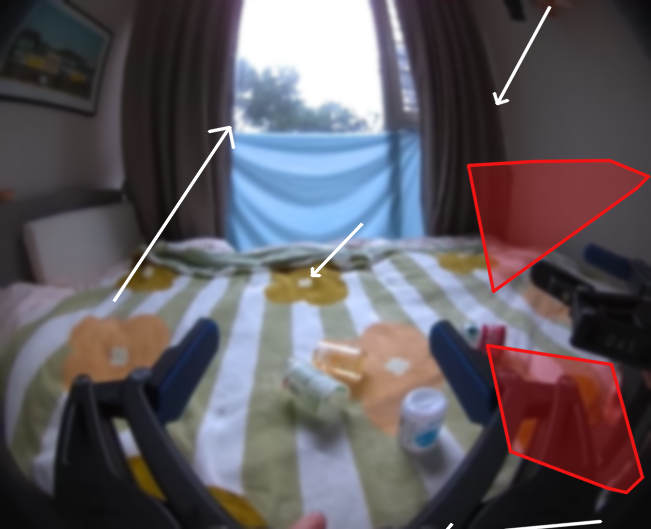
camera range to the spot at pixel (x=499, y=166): 112.7 cm
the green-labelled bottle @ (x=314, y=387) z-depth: 31.9 cm
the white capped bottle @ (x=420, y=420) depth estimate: 22.0 cm
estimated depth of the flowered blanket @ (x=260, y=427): 30.7 cm
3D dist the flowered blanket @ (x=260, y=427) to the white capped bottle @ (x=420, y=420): 23.4 cm
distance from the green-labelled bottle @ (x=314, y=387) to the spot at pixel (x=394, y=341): 27.9 cm
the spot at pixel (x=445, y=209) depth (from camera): 120.3 cm
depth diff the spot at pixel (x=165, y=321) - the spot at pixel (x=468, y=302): -11.7 cm
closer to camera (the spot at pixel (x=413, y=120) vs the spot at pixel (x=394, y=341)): The spot at pixel (x=394, y=341)
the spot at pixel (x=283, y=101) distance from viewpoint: 116.0 cm
